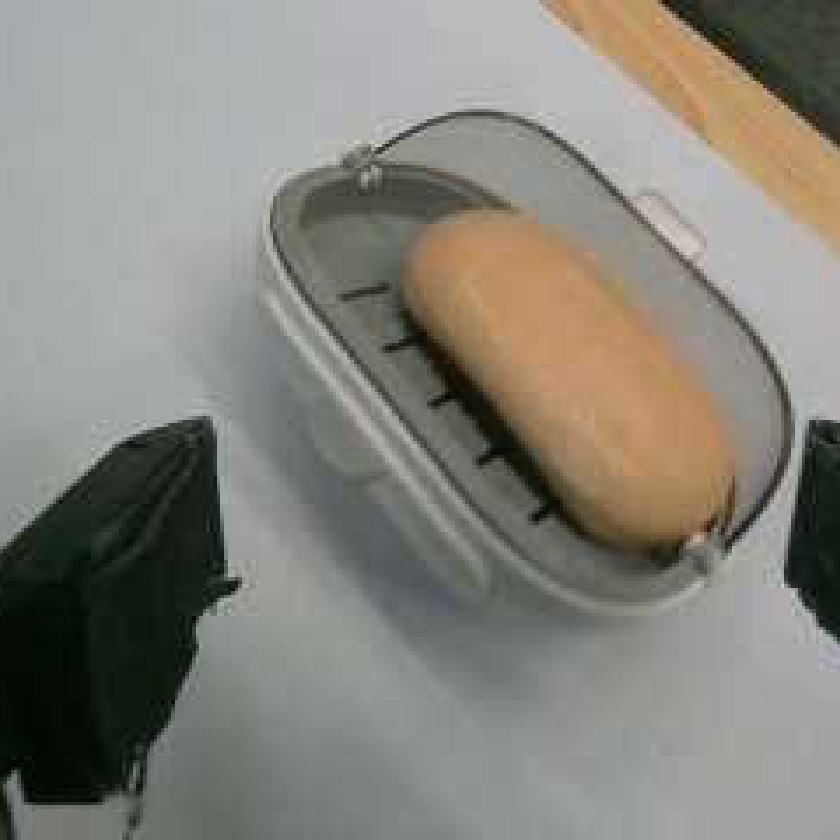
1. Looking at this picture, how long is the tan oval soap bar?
3.4 in.
